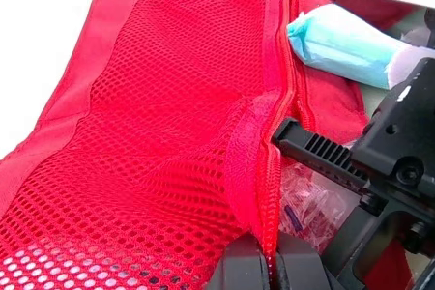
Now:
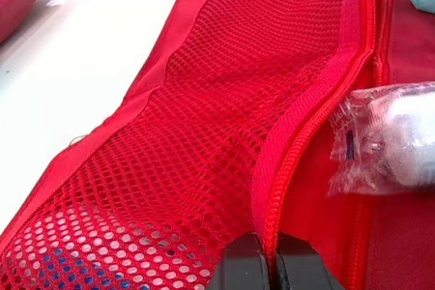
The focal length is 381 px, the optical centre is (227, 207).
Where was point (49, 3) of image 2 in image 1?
out of view
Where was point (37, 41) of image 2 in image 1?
out of view
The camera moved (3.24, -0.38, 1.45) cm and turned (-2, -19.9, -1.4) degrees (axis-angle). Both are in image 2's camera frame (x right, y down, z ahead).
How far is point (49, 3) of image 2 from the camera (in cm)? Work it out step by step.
In image 1: out of view, so can't triangulate
Estimated depth ≈ 40.9 cm
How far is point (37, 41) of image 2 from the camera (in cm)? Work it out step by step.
In image 1: out of view, so can't triangulate
Estimated depth ≈ 36.3 cm
